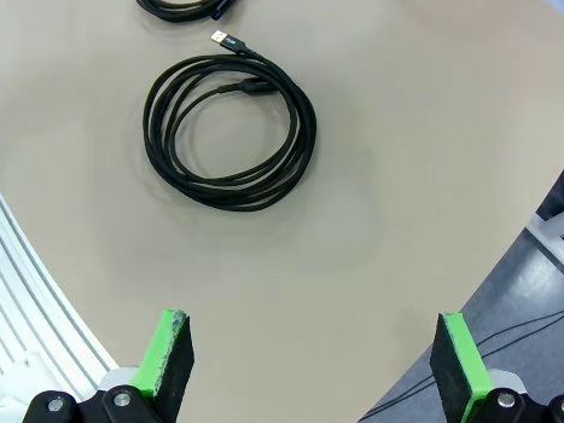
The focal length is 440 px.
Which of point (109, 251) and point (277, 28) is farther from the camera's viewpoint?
point (277, 28)

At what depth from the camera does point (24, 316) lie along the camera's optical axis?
517mm

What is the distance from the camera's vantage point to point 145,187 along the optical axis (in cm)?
39.0

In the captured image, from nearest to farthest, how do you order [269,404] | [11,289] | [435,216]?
[269,404] → [435,216] → [11,289]

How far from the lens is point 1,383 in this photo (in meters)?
0.481

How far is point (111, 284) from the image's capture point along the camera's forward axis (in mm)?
369

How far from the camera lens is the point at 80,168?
0.402m

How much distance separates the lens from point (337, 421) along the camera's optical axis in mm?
326

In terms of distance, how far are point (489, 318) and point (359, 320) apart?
3.426ft

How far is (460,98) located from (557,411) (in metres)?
0.362

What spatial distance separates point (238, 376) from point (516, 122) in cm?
34.7

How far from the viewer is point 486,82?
38.9 centimetres

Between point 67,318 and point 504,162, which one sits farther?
point 67,318

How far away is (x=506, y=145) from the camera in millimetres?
372

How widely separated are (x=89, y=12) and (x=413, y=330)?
494 millimetres

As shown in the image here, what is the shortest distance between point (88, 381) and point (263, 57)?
0.439 m

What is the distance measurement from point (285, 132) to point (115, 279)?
20.4 cm

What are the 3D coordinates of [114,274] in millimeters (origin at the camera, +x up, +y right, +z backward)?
(-58, -151, -372)

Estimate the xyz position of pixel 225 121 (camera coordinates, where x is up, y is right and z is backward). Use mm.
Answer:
(84, -53, -399)

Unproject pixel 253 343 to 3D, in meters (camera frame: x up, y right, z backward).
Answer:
(-0.109, -0.024, -0.347)

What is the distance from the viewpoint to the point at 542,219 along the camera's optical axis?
3.894ft

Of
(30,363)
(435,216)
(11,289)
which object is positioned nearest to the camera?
(435,216)
